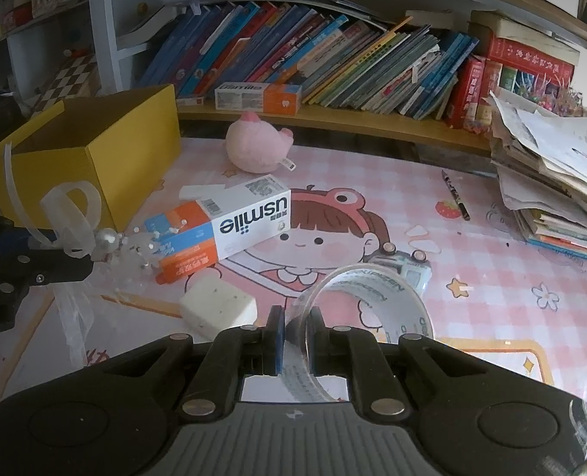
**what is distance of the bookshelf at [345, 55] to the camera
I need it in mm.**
It's about 487 millimetres away.

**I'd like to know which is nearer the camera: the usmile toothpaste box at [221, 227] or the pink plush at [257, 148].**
It's the usmile toothpaste box.

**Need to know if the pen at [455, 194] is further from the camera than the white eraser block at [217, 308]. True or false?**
true

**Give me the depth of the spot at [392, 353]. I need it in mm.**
I'd estimate 84 millimetres.

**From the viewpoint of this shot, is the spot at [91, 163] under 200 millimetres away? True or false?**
false

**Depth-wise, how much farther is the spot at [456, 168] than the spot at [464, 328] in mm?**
The spot at [456, 168] is farther by 291 millimetres.

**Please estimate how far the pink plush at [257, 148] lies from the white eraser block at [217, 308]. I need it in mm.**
I'd say 229 millimetres.

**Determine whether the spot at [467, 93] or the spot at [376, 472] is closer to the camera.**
Closer: the spot at [376, 472]

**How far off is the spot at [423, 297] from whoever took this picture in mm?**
I'd say 290 millimetres.

